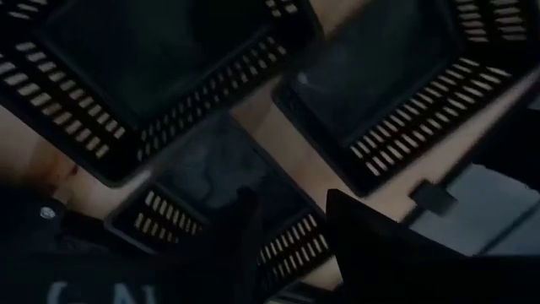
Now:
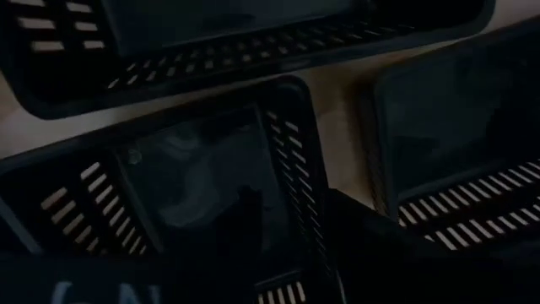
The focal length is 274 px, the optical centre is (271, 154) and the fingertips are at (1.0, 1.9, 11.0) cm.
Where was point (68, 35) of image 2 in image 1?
[106, 136]
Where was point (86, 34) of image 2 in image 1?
[113, 129]
